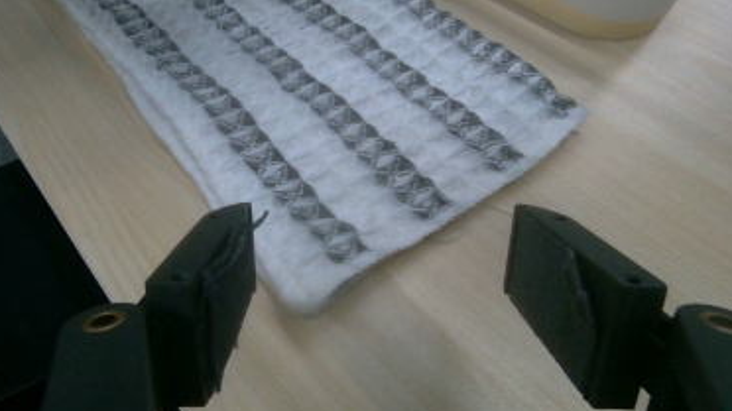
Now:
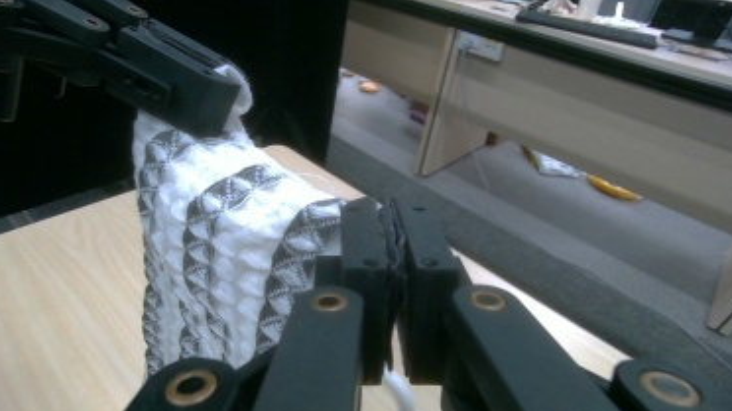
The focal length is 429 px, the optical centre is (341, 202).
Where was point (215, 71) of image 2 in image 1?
moved
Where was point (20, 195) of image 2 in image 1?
out of view
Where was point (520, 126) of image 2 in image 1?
out of view
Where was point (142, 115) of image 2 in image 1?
moved
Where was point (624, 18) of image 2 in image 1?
out of view
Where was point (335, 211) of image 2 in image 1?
moved
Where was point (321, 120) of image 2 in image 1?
out of view
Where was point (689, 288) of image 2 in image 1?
out of view
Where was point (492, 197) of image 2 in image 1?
out of view
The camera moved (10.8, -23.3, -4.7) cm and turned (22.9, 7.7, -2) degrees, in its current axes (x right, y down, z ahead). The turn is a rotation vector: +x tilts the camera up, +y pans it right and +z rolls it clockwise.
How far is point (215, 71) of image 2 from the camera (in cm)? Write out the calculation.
Match in image 1: it moved, so can't triangulate
Depth ~ 14.6 cm
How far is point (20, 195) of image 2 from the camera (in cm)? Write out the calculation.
Match in image 1: out of view, so can't triangulate
Depth ~ 91.3 cm
